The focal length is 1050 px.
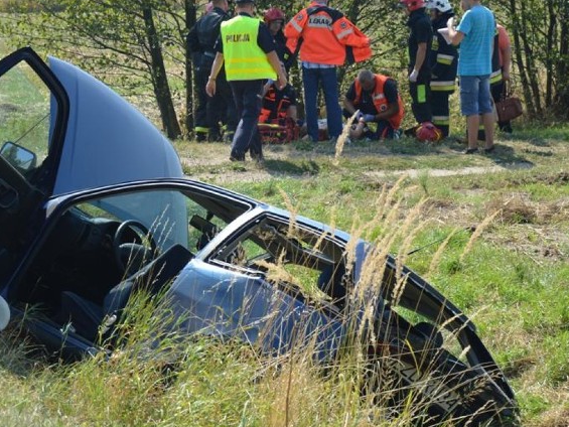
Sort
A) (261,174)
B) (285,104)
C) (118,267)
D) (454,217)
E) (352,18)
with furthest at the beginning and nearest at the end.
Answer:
(352,18)
(285,104)
(261,174)
(454,217)
(118,267)

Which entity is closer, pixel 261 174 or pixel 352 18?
pixel 261 174

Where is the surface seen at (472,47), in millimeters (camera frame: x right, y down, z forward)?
(2166, -1907, 12127)

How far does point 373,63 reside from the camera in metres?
17.2

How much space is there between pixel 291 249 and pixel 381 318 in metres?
0.84

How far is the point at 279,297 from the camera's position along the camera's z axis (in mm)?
4665

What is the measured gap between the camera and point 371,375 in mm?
4805

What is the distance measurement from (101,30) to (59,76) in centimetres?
940

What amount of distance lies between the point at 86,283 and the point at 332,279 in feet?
5.18

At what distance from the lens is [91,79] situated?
663 centimetres

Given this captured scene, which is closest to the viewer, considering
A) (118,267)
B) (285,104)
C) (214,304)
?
(214,304)

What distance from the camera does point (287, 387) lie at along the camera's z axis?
13.7 ft

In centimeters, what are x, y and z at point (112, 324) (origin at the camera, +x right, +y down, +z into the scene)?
(-84, 54, 510)

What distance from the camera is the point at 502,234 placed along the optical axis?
8849mm

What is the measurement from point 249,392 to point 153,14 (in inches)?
480

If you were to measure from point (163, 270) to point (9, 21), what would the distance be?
11441 millimetres

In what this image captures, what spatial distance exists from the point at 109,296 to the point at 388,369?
1.42 m

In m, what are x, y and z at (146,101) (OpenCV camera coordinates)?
(-2.73, -2.22, 20.67)

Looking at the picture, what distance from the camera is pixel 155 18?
628 inches

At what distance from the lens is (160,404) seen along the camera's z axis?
4572 mm

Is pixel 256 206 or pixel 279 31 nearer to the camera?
pixel 256 206

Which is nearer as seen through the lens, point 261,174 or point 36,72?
point 36,72

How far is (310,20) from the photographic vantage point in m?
13.1
